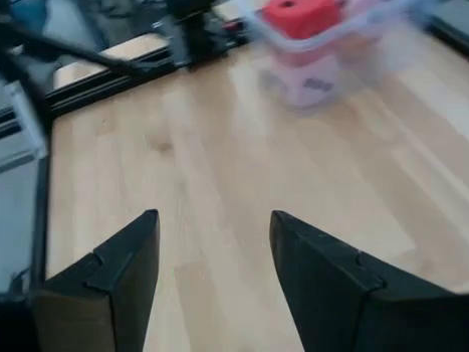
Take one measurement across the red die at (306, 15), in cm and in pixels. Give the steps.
Real span ≈ 10.3 cm
Edge pixels: (262, 15), (341, 15)
Span in pixels = 341 - 262 = 79 px
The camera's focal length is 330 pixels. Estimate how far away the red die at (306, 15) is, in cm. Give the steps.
Depth = focal length · real span / span in pixels = 330 · 10.3 / 79 = 43.0 cm
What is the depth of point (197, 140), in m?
0.554
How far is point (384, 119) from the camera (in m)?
0.479
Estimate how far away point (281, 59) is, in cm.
47.3
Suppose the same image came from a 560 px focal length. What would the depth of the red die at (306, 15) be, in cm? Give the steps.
Depth = focal length · real span / span in pixels = 560 · 10.3 / 79 = 73.0 cm
